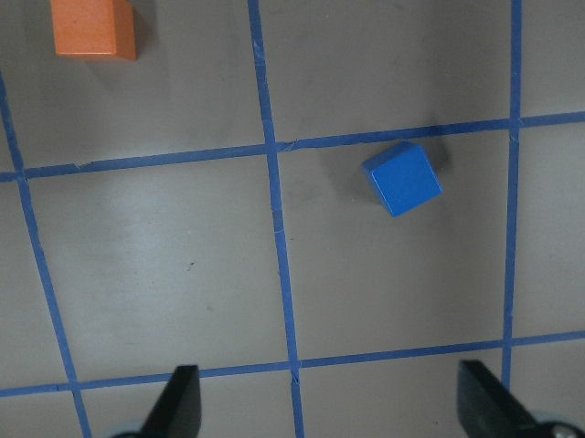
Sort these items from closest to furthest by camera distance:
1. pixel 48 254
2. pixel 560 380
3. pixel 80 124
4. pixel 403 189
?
pixel 403 189 → pixel 80 124 → pixel 48 254 → pixel 560 380

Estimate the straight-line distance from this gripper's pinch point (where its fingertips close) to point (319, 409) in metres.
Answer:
0.363

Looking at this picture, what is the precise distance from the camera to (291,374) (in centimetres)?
47.4

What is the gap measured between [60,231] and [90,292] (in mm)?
70

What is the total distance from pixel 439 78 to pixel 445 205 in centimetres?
12.4

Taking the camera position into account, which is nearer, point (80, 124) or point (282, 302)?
point (80, 124)

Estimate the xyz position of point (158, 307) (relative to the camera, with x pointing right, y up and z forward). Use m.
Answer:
(-0.144, -0.094, 0.451)

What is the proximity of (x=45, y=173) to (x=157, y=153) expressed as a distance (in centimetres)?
11.2

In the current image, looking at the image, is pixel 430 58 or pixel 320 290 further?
pixel 320 290

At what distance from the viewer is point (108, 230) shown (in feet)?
1.406

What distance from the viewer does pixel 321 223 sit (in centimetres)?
43.1

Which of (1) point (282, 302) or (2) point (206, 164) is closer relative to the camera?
(2) point (206, 164)

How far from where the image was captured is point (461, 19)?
1.266 feet

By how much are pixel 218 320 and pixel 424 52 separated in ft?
1.109

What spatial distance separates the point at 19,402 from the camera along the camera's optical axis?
0.476 m

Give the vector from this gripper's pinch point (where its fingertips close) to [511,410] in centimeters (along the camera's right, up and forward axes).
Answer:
(4.6, 0.7, -4.8)

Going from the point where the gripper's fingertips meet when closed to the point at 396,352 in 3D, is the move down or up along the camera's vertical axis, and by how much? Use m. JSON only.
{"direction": "down", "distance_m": 0.090}

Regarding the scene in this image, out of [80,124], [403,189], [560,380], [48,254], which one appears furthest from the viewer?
[560,380]

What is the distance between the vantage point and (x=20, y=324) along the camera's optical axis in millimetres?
452

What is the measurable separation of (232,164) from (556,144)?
318 millimetres

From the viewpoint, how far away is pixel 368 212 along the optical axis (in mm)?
429

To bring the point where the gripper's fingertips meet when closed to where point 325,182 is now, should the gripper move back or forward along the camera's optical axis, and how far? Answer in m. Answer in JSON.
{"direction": "forward", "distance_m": 0.261}

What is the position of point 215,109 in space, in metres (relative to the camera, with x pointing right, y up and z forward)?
(-0.075, 0.104, 0.401)

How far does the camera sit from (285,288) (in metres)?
0.448

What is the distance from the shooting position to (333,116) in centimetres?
40.5

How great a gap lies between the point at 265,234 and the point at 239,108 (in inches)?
5.01

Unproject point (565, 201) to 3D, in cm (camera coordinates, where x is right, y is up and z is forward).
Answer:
(27.5, 1.8, 43.1)
